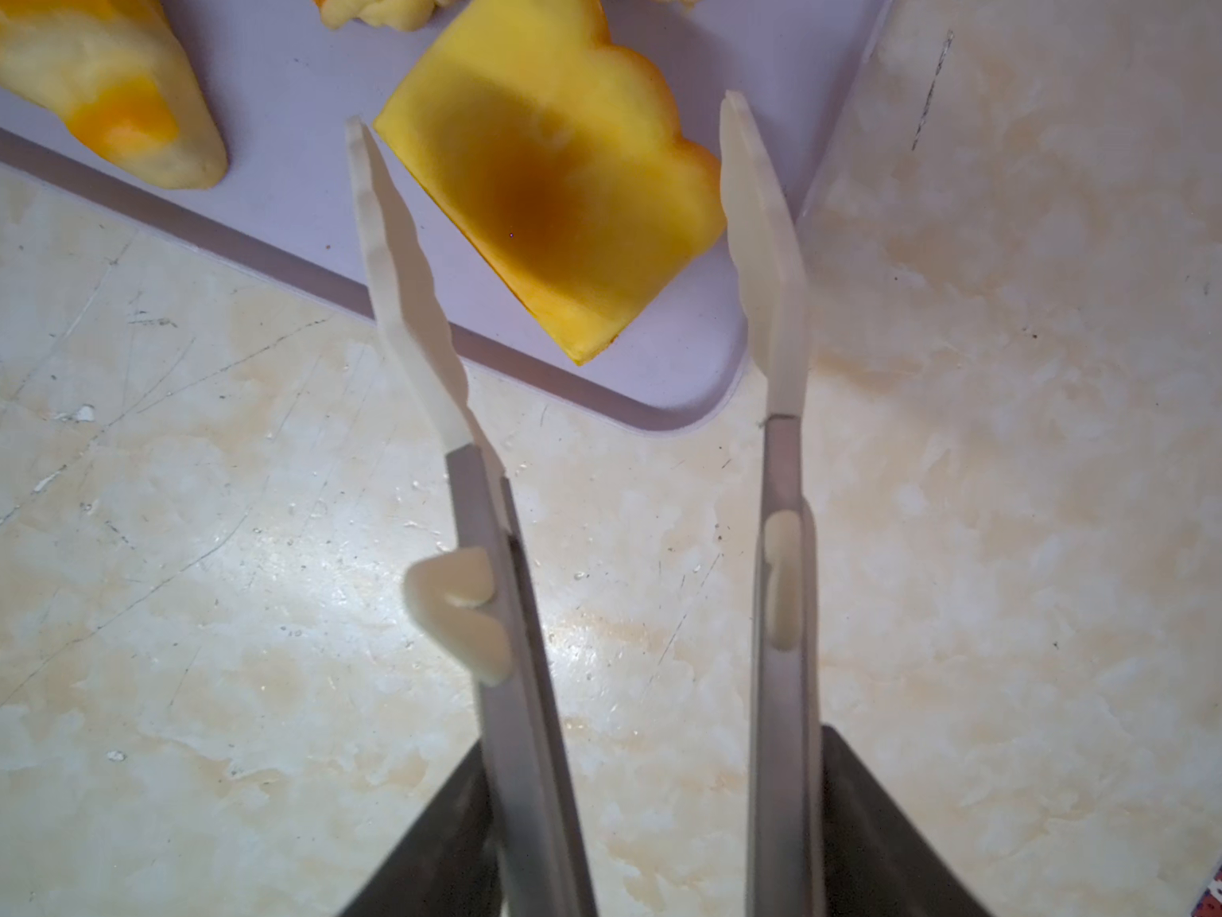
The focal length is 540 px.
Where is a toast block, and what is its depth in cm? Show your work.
Position in the image: (560, 190)
Edge pixels: (465, 238), (660, 71)
Apparent size = sqrt((660 - 465)^2 + (238 - 71)^2) = 257 px
Actual size ≈ 8.0 cm
Distance from the camera = focal length * actual size / apparent size = 540 * 8.0 / 257 = 16.8 cm
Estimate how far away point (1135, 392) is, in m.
0.252
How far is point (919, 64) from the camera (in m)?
0.214
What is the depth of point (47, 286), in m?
0.199
